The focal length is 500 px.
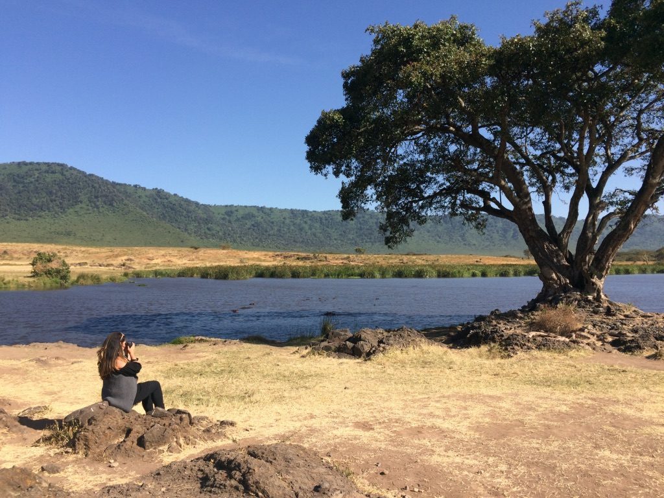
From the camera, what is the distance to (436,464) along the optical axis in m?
5.64

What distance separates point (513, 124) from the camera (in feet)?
57.8

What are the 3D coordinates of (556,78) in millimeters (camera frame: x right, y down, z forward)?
(6733, -5120, 14859)

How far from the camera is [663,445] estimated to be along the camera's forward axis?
6.21 meters

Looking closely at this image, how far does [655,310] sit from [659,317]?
434 inches

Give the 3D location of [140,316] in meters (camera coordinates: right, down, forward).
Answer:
(-9.26, 3.28, 23.97)

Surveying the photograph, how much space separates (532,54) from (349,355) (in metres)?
10.3

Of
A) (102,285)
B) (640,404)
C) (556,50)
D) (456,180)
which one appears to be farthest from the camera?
(102,285)

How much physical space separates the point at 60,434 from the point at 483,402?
20.7 ft

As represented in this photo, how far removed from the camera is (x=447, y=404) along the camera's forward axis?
26.9ft

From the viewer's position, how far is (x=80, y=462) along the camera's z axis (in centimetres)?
546

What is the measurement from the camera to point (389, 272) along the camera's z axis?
56562 mm

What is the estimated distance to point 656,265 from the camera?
71.2m

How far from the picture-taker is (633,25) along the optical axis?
14500 millimetres

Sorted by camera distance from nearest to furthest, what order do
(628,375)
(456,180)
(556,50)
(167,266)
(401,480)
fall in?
(401,480) < (628,375) < (556,50) < (456,180) < (167,266)

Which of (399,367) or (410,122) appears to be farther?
(410,122)

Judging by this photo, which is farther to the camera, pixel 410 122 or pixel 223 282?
pixel 223 282

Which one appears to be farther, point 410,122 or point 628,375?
point 410,122

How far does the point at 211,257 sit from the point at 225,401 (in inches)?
2901

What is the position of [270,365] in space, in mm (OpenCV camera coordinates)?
(-1461, 2775, 11820)

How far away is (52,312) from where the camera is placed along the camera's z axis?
81.3ft

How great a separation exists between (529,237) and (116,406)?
15302 millimetres

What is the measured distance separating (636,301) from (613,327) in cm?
1803
